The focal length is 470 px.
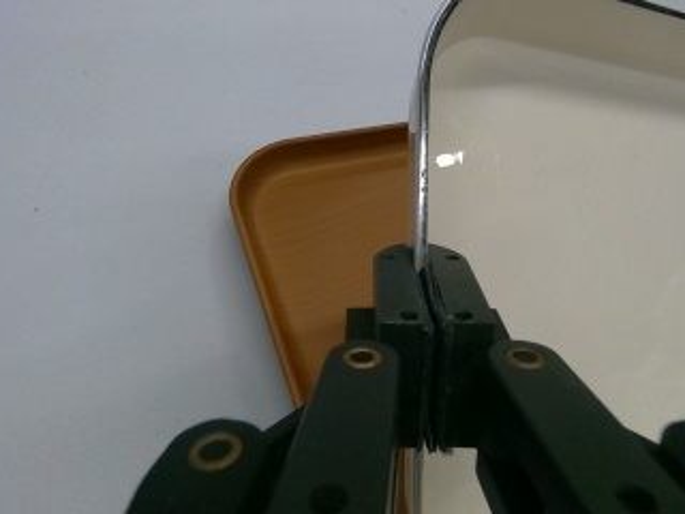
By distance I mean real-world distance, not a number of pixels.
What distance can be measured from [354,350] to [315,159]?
152 millimetres

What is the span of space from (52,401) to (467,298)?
0.13 meters

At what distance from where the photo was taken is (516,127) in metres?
0.16

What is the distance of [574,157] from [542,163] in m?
0.01

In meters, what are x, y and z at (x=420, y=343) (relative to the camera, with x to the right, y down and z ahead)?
(0.014, 0.015, 0.079)

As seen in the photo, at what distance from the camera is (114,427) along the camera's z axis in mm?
145

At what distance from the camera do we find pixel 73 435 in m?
0.14

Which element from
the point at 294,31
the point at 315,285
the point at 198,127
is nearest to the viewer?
the point at 315,285

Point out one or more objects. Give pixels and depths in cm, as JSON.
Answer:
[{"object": "plate", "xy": [621, 215], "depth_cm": 16.2}, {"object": "tray", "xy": [328, 215], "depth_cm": 20.0}]

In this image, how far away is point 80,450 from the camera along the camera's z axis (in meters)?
0.14

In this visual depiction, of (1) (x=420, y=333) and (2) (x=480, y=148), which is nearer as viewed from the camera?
(1) (x=420, y=333)

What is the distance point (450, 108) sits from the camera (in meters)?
0.15

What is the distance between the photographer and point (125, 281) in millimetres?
174

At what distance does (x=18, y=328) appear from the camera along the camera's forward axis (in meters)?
0.16

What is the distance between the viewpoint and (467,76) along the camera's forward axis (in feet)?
0.52

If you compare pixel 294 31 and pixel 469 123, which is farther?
pixel 294 31

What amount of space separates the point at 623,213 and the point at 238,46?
21.8 cm

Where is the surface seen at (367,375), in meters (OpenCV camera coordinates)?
(0.004, 0.017, 0.068)
